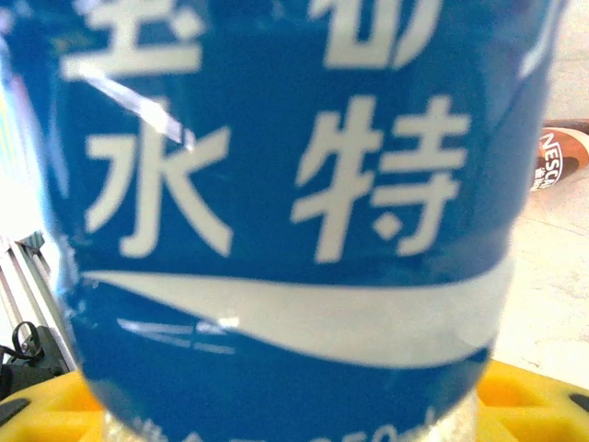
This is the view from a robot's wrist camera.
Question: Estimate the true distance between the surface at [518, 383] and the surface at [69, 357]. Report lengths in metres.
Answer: approximately 0.513 m

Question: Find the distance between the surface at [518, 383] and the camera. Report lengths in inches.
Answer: approximately 2.6 in

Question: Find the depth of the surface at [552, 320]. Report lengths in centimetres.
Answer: approximately 26.8 cm

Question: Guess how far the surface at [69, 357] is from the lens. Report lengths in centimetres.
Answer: approximately 44.5 cm

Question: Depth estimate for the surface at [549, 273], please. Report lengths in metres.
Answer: approximately 0.283 m

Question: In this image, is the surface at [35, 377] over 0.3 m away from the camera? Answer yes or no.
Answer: yes

